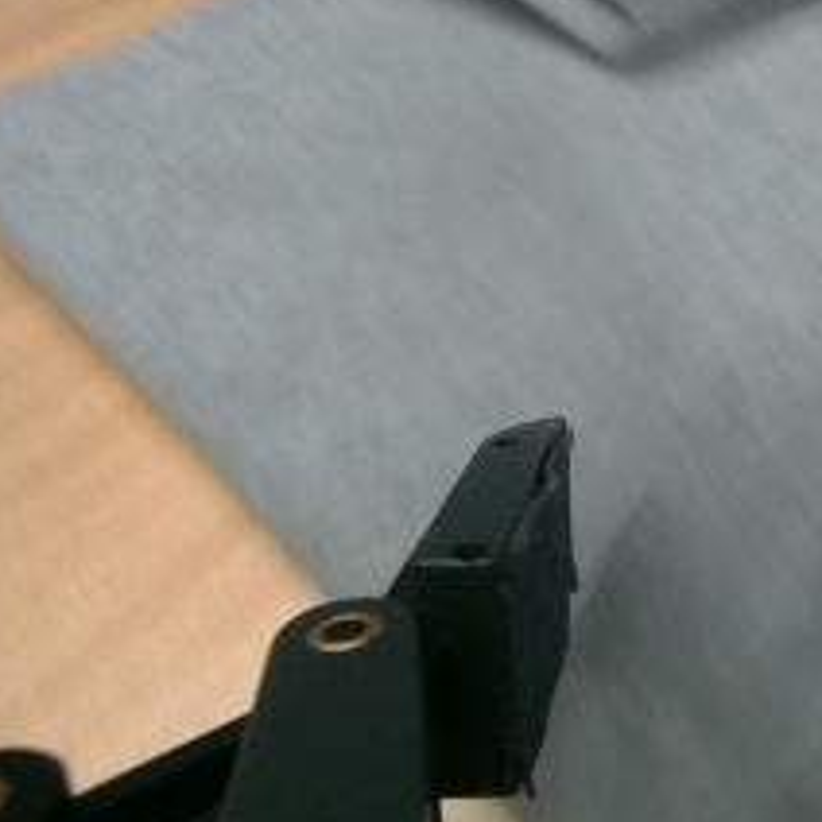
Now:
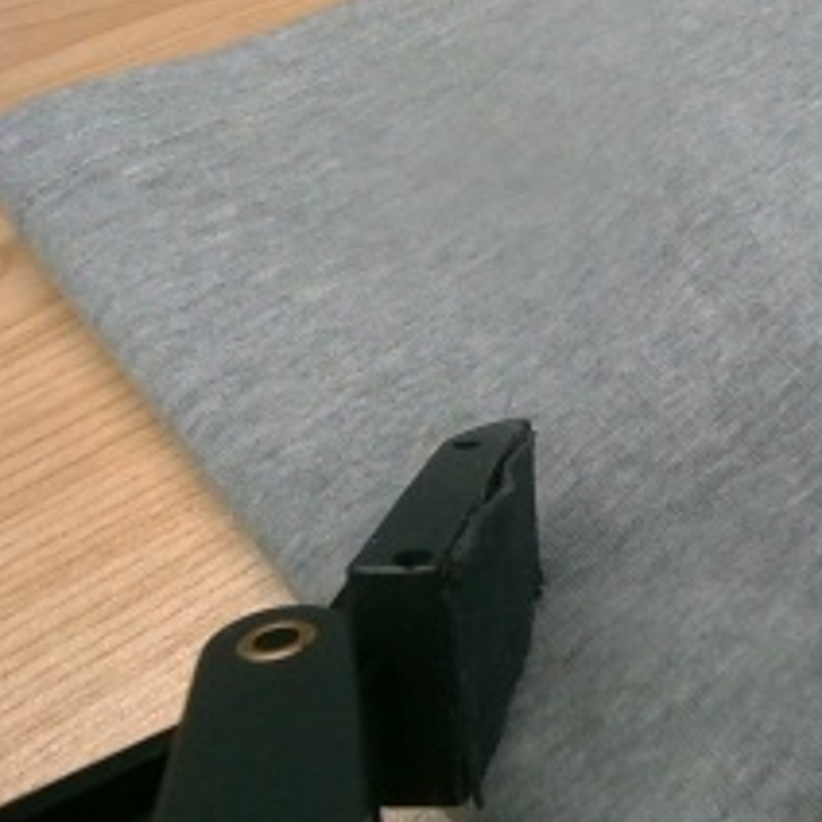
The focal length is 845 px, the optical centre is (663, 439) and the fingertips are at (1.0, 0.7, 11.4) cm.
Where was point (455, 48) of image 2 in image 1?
[343, 39]
